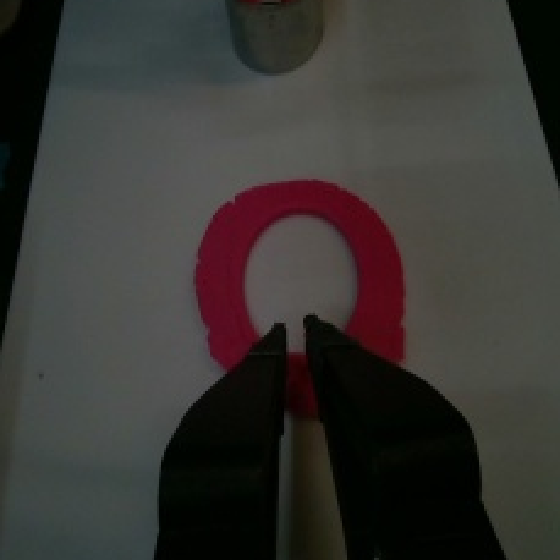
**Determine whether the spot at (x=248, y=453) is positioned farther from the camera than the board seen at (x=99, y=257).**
No.

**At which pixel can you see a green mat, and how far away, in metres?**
I can't spot any green mat.

